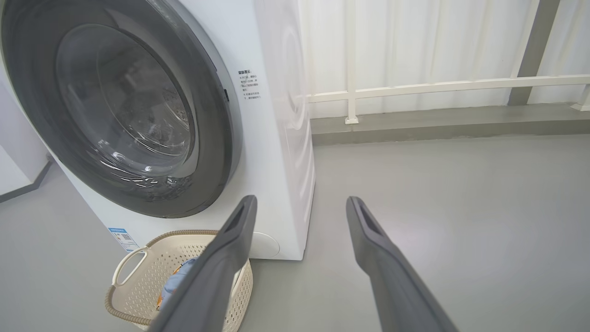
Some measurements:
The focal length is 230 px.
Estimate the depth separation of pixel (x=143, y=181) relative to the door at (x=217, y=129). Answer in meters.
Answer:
0.142 metres
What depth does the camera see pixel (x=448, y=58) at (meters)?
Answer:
1.079 metres
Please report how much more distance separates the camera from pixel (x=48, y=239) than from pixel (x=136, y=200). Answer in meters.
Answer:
0.390 metres
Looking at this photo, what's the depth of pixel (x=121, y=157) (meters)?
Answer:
0.541 metres
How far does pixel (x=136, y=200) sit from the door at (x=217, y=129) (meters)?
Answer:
0.320 metres
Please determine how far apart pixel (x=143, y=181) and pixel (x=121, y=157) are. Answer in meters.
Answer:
0.093 metres
